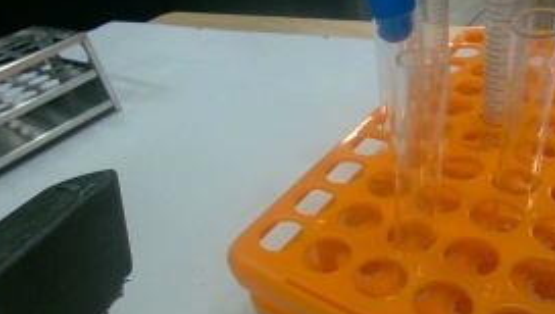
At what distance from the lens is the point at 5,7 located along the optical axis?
83.0 centimetres

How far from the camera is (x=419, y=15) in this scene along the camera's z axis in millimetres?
224

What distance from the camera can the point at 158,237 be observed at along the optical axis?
0.867 feet

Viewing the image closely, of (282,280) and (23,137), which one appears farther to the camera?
(23,137)

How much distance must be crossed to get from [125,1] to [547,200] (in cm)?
101.7

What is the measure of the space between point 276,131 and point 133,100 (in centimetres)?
17.5

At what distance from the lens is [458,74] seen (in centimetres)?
24.9

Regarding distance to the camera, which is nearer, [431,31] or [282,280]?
[282,280]

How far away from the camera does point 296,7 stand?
4.956ft

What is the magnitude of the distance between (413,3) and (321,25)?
44.7cm

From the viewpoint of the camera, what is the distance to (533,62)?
0.131 m

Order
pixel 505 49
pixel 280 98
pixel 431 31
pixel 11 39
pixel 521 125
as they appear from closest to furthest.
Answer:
pixel 521 125, pixel 505 49, pixel 431 31, pixel 280 98, pixel 11 39

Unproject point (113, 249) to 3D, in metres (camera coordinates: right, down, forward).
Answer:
(-0.030, 0.017, 0.083)

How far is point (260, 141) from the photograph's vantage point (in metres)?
0.330

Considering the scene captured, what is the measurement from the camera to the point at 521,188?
0.161 meters

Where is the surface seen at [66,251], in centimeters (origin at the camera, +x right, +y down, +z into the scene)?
(-3.3, 1.5, 7.1)

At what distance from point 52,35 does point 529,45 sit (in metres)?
0.389
